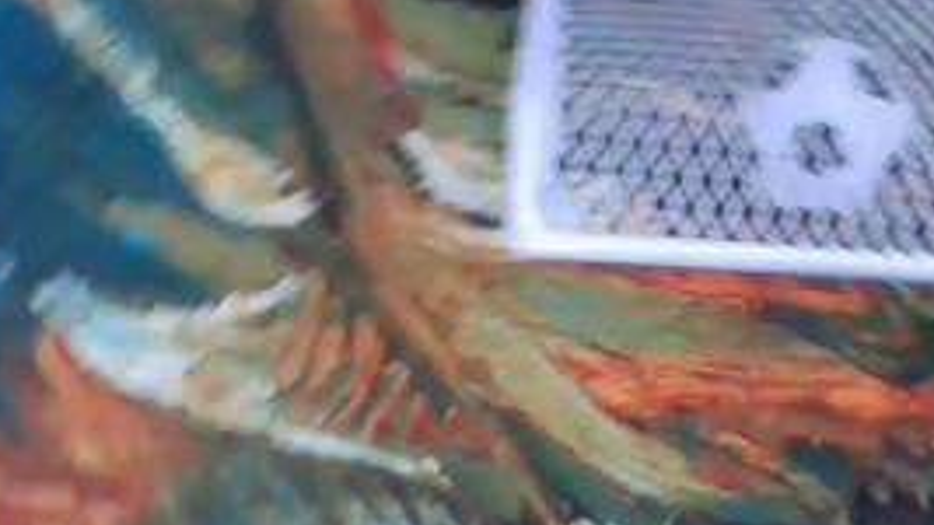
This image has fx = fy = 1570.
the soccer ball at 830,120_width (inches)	1.3
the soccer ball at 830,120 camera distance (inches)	12.7
